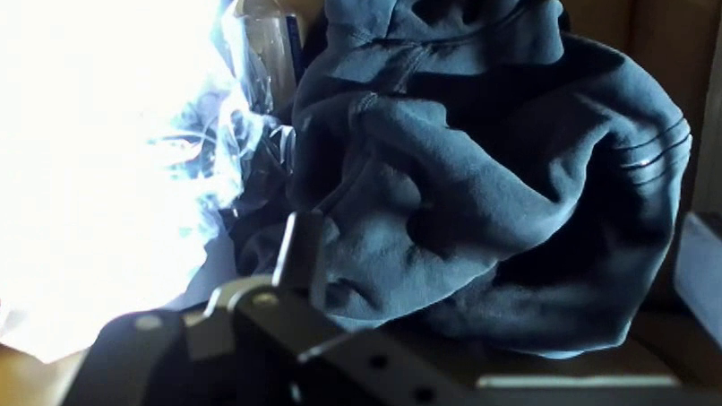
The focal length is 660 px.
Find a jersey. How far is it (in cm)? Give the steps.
Pixel: (451, 185)
Edges: (292, 108), (688, 162)
Size in the image = √((688 − 292)² + (162 − 108)²) = 400 px
Physical size ≈ 31.2 cm
Depth = focal length × physical size ÷ size in the image = 660 × 31.2 ÷ 400 = 51.5 cm
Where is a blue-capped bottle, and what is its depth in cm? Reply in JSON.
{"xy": [268, 31], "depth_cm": 61.2}
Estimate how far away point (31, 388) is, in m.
0.46
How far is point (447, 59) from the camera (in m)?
0.53
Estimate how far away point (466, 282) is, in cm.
49.6
